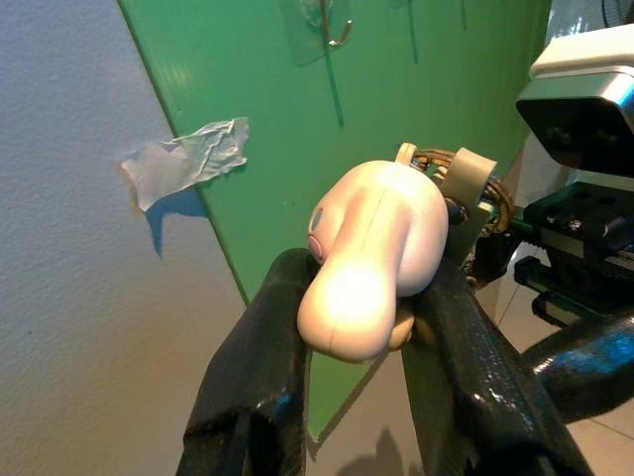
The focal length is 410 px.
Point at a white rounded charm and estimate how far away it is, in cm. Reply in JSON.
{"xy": [371, 253], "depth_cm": 6.8}
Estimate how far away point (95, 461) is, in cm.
21.3
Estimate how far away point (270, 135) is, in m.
0.225
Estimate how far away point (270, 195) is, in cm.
24.0
